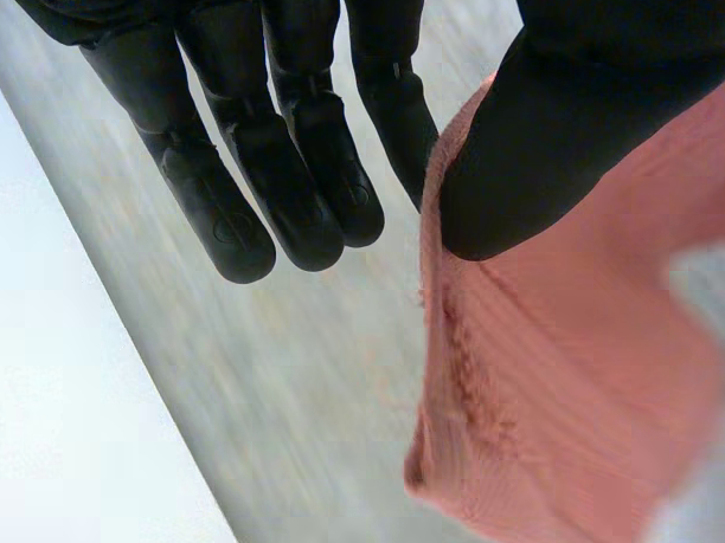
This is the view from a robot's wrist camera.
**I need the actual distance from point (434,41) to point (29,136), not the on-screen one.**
Roughly 58.4 centimetres.

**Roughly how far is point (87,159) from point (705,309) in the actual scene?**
84.6 centimetres

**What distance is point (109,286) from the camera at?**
It's roughly 61.9 centimetres from the lens.

